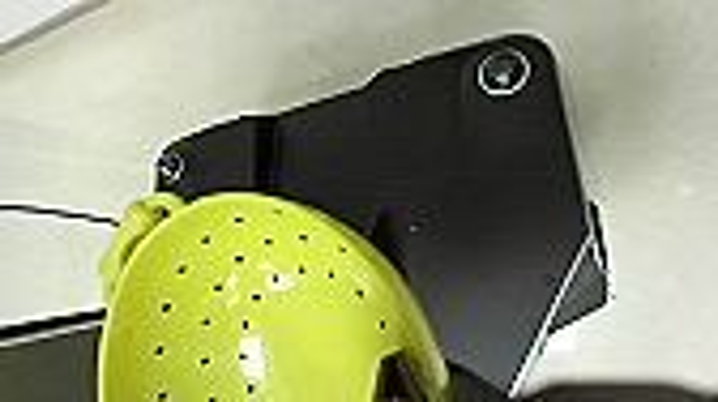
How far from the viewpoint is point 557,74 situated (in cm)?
41.5

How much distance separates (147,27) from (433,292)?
1.091 m

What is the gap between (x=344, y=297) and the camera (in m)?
0.148

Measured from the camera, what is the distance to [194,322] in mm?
156

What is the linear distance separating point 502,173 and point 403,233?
4.97 inches

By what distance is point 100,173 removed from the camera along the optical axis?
3.619 feet

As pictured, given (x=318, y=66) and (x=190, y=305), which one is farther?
(x=318, y=66)

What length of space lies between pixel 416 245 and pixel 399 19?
483 mm

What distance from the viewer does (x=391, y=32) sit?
2.322ft

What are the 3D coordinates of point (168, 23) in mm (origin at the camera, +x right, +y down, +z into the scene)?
(-504, -474, 1028)

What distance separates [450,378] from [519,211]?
0.298 meters

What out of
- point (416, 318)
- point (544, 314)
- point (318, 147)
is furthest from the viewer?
point (318, 147)

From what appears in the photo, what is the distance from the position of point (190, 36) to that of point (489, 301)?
3.150ft

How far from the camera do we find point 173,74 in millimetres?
992

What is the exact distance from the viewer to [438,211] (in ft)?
1.434

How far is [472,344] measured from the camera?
15.57 inches

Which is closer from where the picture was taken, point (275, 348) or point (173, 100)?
point (275, 348)

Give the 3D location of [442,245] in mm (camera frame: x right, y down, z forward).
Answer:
(93, 50, 428)

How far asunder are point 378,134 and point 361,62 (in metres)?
0.284

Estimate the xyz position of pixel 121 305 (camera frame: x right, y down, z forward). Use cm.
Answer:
(-8.9, 3.9, 14.5)

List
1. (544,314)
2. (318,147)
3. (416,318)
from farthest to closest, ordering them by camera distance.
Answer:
(318,147), (544,314), (416,318)

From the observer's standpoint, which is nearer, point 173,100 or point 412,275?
point 412,275

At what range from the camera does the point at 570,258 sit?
37.5 cm
